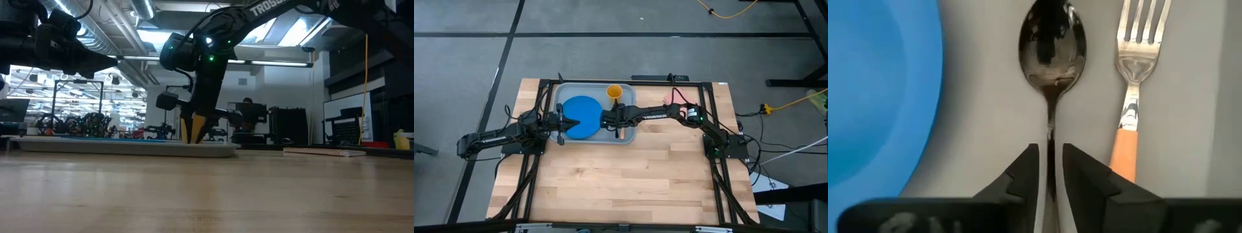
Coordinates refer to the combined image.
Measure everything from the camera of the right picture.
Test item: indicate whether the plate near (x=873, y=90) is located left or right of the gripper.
Left.

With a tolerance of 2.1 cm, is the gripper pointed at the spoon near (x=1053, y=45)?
Nope.

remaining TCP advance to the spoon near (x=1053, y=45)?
2.3 cm.

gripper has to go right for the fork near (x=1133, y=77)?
Yep.

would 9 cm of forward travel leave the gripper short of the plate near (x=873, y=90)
Nope.

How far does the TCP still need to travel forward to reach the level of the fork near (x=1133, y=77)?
2.0 cm.

